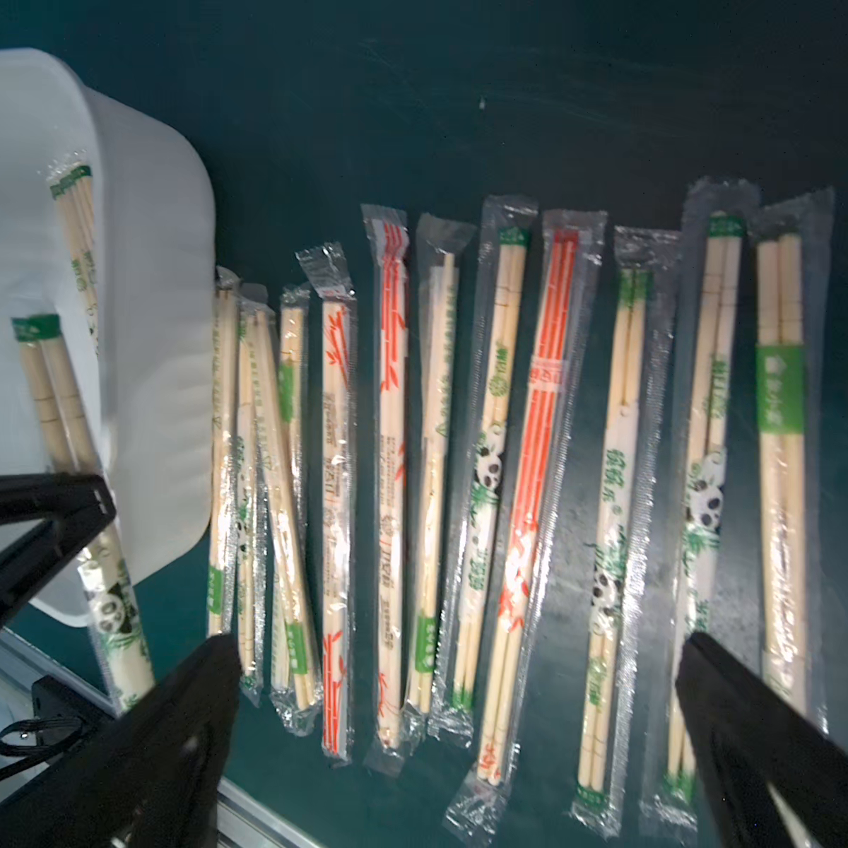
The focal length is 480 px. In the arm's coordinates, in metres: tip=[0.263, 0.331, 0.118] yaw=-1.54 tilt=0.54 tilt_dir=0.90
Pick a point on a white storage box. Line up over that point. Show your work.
White storage box: pixel (3, 110)
Where the gripper would land: (561, 509)
Error right in the image ≈ -0.286 m
Error up in the image ≈ 0.172 m
Image right, in the arm's axes = (cos(yaw), sin(yaw)) = (cos(-1.54), sin(-1.54)) = (0.031, -1.000)
Image up, in the arm's axes = (-sin(yaw), cos(yaw)) = (1.000, 0.031)
Move = error right × image right + error up × image up = -0.286 × (0.031, -1.000) + 0.172 × (1.000, 0.031) = (0.163, 0.291) m
Target = tip + move = (0.263, 0.331) + (0.163, 0.291) = (0.426, 0.622) m
Length of the move = √(0.163² + 0.291²) = 0.334 m
Lined up before moving (within 0.02 m)? 0.334 ≥ 0.02, so no
